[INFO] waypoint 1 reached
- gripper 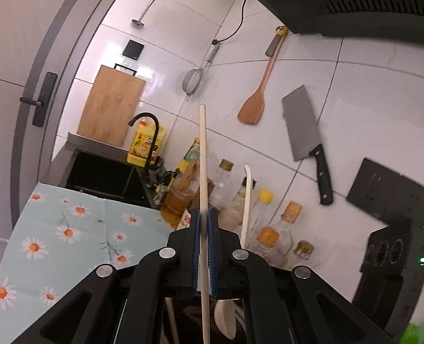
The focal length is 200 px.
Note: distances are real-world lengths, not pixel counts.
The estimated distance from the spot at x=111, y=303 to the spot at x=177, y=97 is 108.1 centimeters.
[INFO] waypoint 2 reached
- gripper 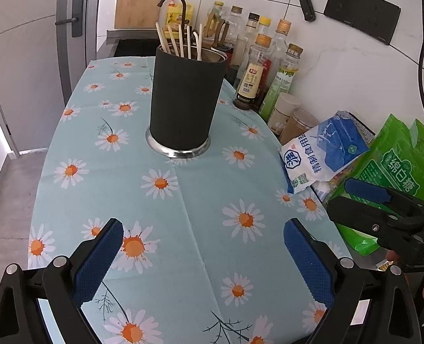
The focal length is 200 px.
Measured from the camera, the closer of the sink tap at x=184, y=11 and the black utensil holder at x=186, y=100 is the black utensil holder.
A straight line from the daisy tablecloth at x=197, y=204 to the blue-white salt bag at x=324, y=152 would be 24.4 centimeters long.
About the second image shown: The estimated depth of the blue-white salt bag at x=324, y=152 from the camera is 32.7 centimeters.
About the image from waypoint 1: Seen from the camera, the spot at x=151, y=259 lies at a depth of 7.4 centimeters.
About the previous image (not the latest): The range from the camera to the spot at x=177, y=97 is 102.5 centimeters.
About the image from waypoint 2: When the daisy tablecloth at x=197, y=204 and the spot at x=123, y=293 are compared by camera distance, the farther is the daisy tablecloth at x=197, y=204.
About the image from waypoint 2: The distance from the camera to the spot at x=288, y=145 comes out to 36.9 centimeters.
